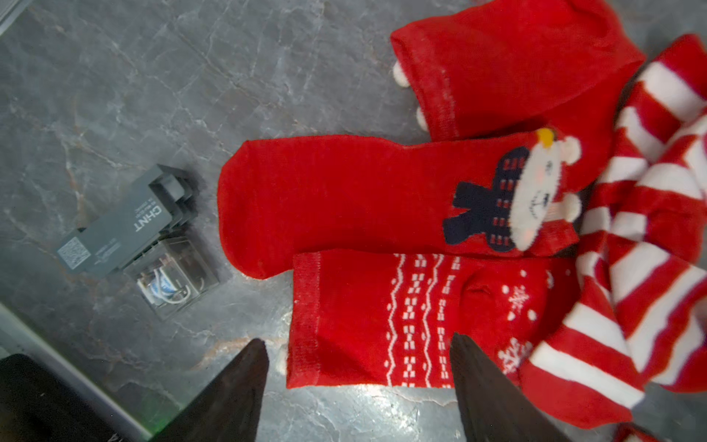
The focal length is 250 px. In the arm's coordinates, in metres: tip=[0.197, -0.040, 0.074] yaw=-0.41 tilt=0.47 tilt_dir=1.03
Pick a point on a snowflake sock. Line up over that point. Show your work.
Snowflake sock: at (381, 309)
Where the gripper would land: (351, 305)
Error right in the picture ≈ 0.018 m
Error up in the picture ≈ -0.003 m
Picture right, in the arm's axes = (cos(yaw), sin(yaw)) = (cos(-0.41), sin(-0.41)) = (0.917, -0.399)
Picture up, in the arm's axes = (-sin(yaw), cos(yaw)) = (0.399, 0.917)
Move = error right × picture right + error up × picture up = 0.018 × (0.917, -0.399) + (-0.003) × (0.399, 0.917) = (0.015, -0.010) m
Target = tip + move = (0.197, -0.040) + (0.015, -0.010) = (0.212, -0.050) m
Length of the move = √(0.015² + (-0.010)²) = 0.018 m
Already lined up (within 0.02 m)? 0.018 < 0.02, so yes
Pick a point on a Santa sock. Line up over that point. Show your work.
Santa sock: at (509, 66)
Where the gripper would land: (351, 305)
Error right in the picture ≈ 0.096 m
Error up in the picture ≈ 0.133 m
Picture right, in the arm's axes = (cos(yaw), sin(yaw)) = (cos(-0.41), sin(-0.41)) = (0.917, -0.399)
Picture up, in the arm's axes = (-sin(yaw), cos(yaw)) = (0.399, 0.917)
Move = error right × picture right + error up × picture up = 0.096 × (0.917, -0.399) + 0.133 × (0.399, 0.917) = (0.141, 0.084) m
Target = tip + move = (0.197, -0.040) + (0.141, 0.084) = (0.338, 0.044) m
Length of the move = √(0.141² + 0.084²) = 0.164 m
Already lined up (within 0.02 m)? 0.164 ≥ 0.02, so no
